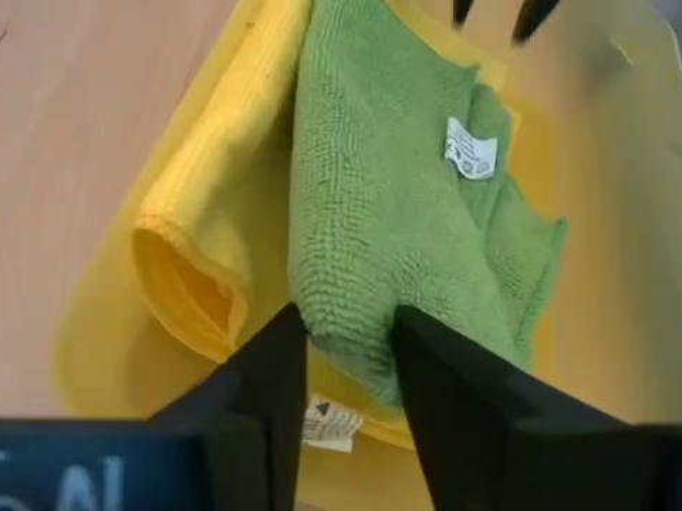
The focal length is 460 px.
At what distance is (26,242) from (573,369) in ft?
0.732

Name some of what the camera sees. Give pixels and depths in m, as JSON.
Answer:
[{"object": "folded yellow towel", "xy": [206, 213], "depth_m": 0.105}]

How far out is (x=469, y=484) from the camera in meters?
0.066

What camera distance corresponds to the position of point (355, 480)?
15.8 cm

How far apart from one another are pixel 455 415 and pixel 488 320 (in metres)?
0.082

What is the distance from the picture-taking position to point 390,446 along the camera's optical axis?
0.550 feet

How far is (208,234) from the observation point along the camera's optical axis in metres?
0.106

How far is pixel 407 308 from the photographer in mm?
104

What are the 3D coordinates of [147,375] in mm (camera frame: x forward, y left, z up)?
(146, 64, -39)

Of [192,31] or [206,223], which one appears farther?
[192,31]

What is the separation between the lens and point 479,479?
0.209 feet

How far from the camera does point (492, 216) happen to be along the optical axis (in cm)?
18.0

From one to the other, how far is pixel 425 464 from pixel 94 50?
204 millimetres

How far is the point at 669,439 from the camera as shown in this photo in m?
0.037

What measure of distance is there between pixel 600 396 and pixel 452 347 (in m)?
0.159

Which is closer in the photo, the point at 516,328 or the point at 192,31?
the point at 516,328

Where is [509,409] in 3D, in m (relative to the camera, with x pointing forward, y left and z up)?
(0.063, -0.022, -0.021)

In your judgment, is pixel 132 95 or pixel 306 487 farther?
pixel 132 95
